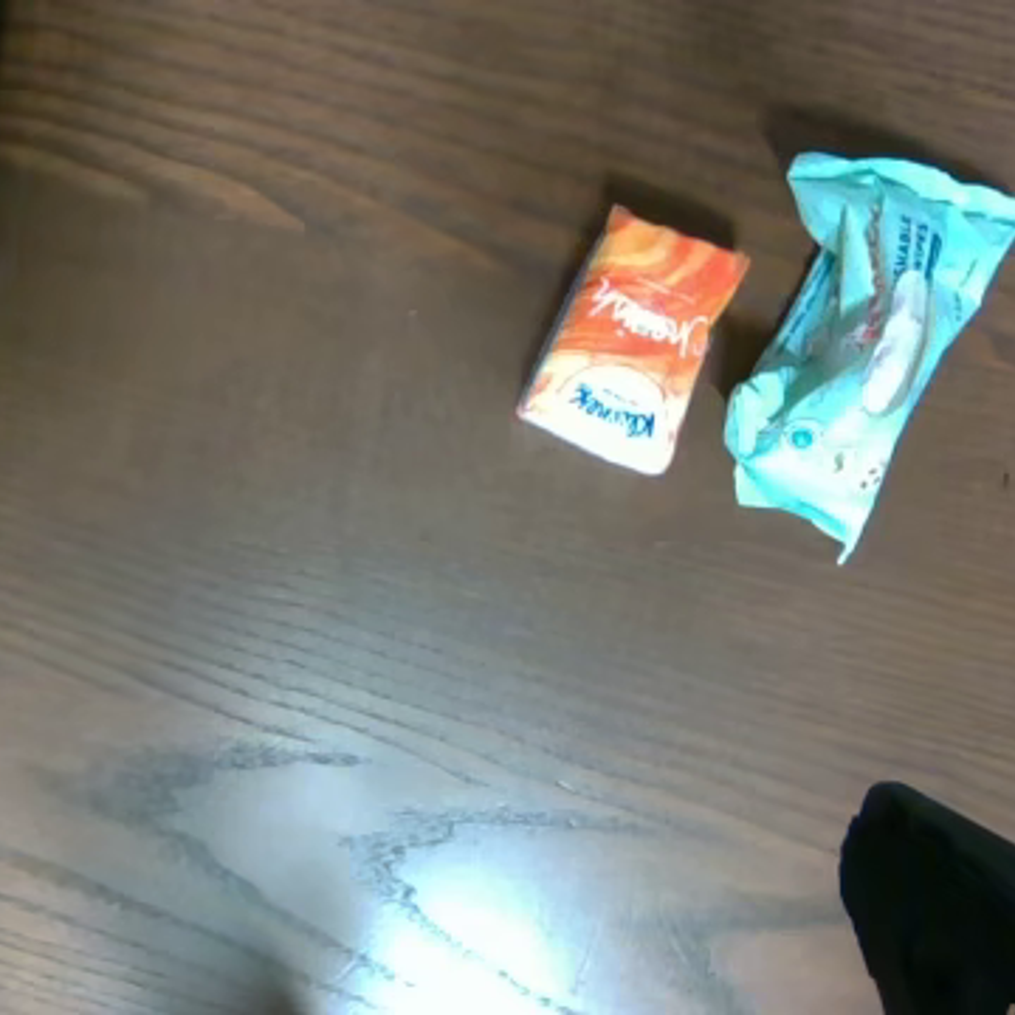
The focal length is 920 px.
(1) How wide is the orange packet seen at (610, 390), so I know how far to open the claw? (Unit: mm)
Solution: Looks like 47 millimetres.
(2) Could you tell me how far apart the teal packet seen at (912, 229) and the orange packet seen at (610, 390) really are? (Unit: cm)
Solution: It comes to 9.9 centimetres.
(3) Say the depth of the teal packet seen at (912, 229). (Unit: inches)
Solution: Depth: 10.6 inches.
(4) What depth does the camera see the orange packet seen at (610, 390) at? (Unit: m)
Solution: That's 0.288 metres.
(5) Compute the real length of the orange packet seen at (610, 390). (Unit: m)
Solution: My estimate is 0.073 metres.
